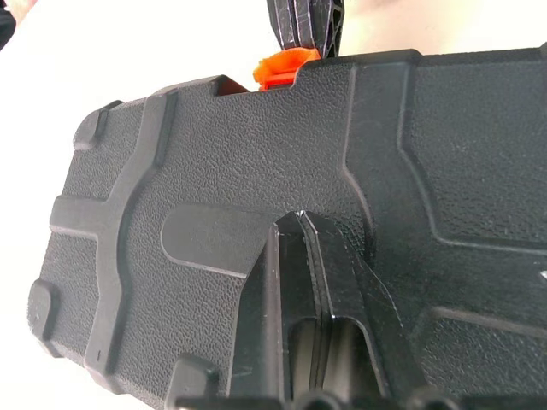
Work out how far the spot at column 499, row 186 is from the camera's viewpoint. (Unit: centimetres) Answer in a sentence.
The depth is 8.6 centimeters.
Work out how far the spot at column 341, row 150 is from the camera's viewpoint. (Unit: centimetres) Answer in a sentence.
The depth is 10.4 centimeters.
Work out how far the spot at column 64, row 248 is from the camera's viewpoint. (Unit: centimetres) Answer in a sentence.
The depth is 16.3 centimeters.
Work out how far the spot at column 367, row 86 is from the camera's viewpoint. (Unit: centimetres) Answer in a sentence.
The depth is 10.6 centimeters.
